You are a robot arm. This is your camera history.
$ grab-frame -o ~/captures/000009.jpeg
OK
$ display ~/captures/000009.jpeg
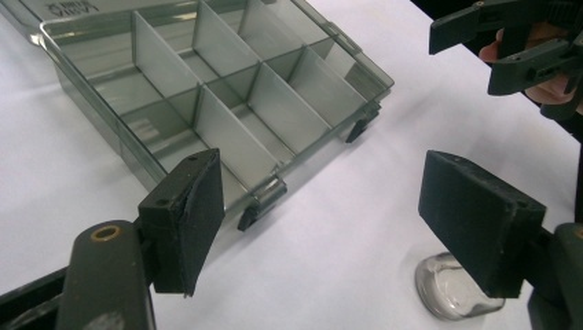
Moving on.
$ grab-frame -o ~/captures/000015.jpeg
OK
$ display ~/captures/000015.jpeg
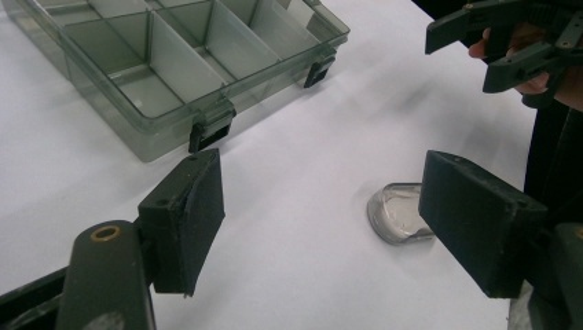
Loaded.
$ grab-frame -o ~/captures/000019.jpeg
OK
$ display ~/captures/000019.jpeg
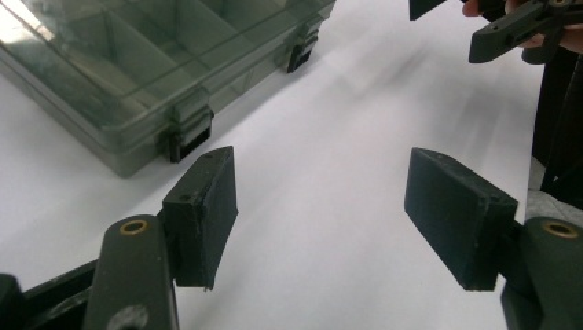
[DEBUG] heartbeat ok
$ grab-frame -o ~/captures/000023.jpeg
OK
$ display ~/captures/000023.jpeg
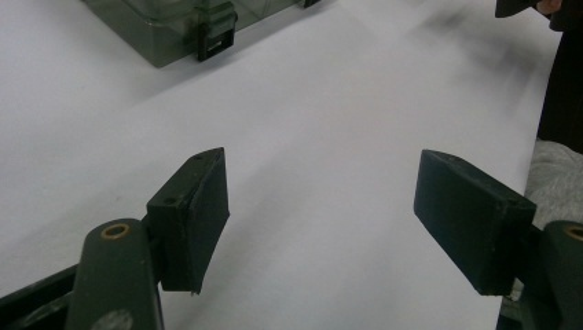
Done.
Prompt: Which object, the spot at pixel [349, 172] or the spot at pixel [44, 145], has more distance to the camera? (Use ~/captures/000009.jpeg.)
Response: spot at pixel [349, 172]

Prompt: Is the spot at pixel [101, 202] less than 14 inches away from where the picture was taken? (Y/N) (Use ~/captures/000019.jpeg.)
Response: Y.

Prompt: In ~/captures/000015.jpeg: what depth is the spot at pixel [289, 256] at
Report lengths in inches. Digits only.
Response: 6.6

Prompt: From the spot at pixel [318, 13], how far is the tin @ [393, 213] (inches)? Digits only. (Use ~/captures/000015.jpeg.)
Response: 7.2

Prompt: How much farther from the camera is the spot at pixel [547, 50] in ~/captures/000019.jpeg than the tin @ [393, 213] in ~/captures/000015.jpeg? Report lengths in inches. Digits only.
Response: 1.8

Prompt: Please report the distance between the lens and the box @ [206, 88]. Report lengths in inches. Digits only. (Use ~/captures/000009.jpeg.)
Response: 6.4

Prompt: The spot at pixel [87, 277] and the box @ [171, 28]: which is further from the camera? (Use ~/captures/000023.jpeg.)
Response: box @ [171, 28]

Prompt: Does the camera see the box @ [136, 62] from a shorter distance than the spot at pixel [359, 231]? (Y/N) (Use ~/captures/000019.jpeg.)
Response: Y.

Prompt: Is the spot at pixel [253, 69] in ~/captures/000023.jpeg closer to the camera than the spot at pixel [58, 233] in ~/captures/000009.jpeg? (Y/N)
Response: N.

